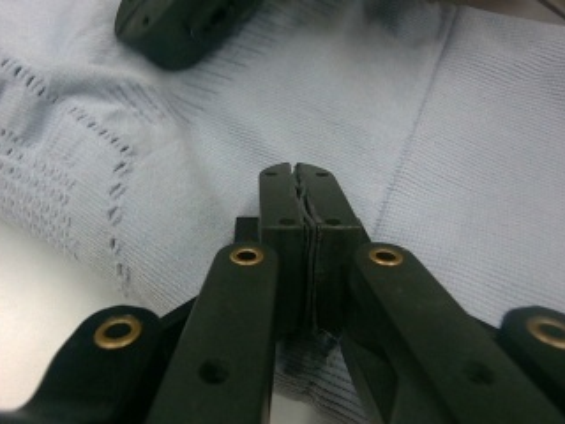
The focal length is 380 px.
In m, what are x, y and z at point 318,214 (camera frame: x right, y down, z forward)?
(0.008, 0.001, 0.082)

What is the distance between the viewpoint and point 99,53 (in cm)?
11.3

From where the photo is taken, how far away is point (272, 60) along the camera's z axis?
0.417 feet

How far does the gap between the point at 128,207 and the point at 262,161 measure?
3.9cm

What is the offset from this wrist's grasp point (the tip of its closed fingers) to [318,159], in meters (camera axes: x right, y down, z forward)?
(0.006, -0.017, 0.000)

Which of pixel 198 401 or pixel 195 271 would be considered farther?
pixel 195 271

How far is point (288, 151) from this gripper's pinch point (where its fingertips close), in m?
0.020

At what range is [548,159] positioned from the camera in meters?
0.116

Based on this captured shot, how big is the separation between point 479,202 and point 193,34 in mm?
92

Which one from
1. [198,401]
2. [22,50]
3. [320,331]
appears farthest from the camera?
[22,50]

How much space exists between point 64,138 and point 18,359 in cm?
6.5

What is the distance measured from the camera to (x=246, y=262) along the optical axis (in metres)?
0.072

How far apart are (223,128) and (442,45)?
0.268ft

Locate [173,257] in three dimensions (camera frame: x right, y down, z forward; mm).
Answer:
(-27, 11, 94)

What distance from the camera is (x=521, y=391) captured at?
0.159 ft

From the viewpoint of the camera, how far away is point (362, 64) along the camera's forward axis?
130 mm

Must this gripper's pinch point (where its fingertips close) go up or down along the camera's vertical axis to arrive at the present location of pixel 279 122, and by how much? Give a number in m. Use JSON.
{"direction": "up", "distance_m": 0.029}

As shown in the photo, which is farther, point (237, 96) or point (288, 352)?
point (237, 96)

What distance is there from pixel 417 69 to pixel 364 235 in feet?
0.251

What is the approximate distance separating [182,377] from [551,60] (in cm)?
15.7

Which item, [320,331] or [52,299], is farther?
[52,299]

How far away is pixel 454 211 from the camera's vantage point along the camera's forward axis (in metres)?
0.107

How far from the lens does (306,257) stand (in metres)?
0.081

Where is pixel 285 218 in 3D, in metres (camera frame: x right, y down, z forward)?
(0.000, 0.001, 0.080)

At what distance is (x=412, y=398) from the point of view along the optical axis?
5.5 cm

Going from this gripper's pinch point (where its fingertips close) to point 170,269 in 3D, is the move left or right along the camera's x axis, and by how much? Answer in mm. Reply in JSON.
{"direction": "left", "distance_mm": 32}

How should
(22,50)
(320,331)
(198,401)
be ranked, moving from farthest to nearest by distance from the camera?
(22,50) > (320,331) > (198,401)
